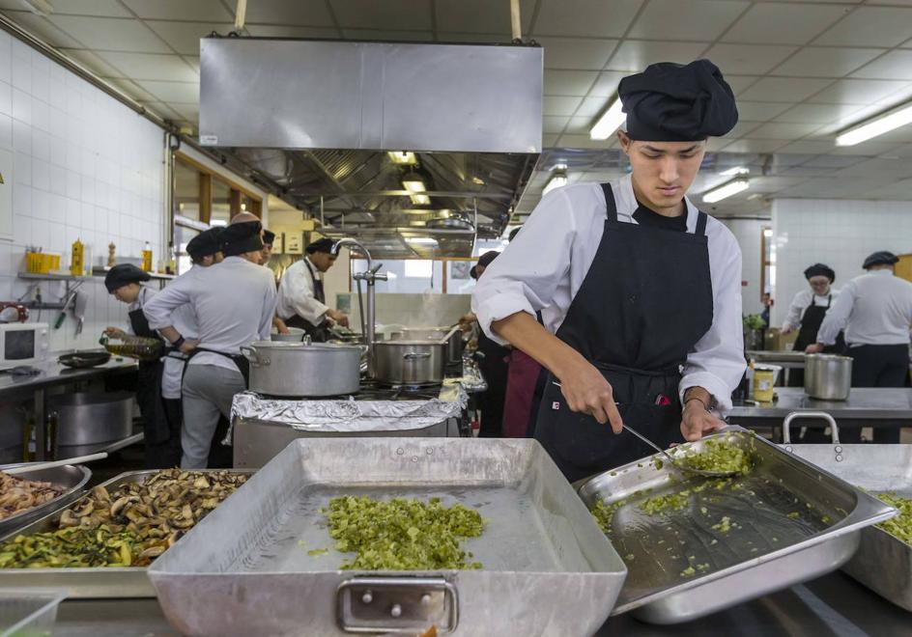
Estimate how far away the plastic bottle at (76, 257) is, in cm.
439.8
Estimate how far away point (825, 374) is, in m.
3.393
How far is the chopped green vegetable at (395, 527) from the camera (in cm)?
99.4
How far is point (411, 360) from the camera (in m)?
2.619
